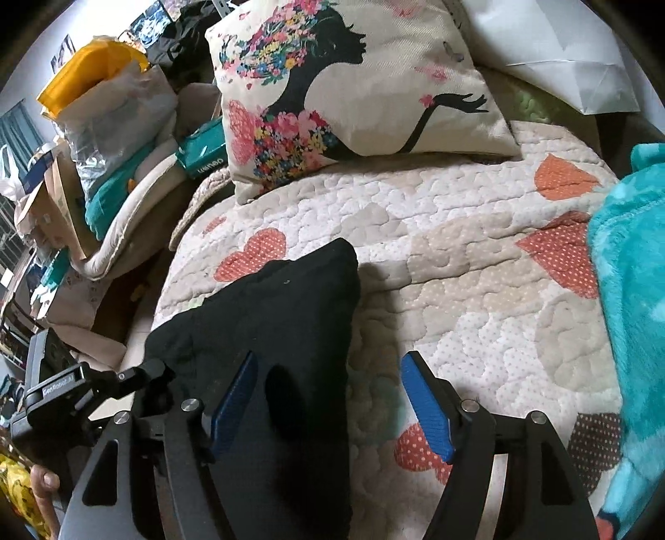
The distance from the camera to the black pants at (274, 333) is six inches.
A straight line from the floral silhouette pillow at (353, 91) to the quilted bedspread at (478, 290) would be nine inches long.
The estimated depth of the spot at (121, 199) from the camera is seventeen inches.
The floral silhouette pillow at (353, 91) has a depth from the camera of eight inches.
